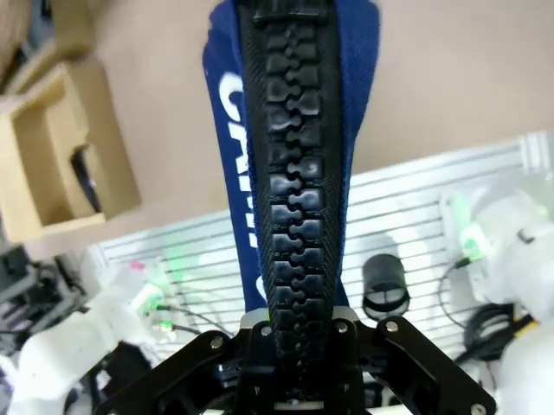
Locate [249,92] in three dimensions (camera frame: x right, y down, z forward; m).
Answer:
(-0.007, -0.029, 0.072)

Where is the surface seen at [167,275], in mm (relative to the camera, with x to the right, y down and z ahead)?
(-247, 140, 677)

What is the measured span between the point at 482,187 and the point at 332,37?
491 mm

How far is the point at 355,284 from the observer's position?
1.889ft

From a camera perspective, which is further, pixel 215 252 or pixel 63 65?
pixel 215 252

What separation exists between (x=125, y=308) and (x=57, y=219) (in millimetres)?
244

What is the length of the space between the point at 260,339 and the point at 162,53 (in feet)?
1.34

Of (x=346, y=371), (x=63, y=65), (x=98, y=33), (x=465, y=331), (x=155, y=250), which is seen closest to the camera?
(x=346, y=371)

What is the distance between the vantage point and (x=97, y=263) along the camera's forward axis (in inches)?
28.95

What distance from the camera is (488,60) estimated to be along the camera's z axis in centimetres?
28.3

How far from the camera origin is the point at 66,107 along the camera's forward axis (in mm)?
443

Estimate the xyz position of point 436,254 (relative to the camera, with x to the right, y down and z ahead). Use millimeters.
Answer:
(286, 73, 514)

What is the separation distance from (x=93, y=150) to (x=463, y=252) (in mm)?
603

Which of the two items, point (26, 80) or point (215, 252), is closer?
point (26, 80)

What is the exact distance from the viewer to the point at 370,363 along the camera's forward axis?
110 millimetres

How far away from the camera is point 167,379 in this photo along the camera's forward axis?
95 mm

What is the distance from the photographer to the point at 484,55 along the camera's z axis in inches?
11.14

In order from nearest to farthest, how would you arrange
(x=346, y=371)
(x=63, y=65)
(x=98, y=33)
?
(x=346, y=371)
(x=63, y=65)
(x=98, y=33)

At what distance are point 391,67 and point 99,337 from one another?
663mm

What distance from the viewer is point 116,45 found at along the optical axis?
38.9cm

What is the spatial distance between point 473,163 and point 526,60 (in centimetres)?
20.8

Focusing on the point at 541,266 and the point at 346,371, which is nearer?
the point at 346,371

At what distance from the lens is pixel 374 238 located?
539mm
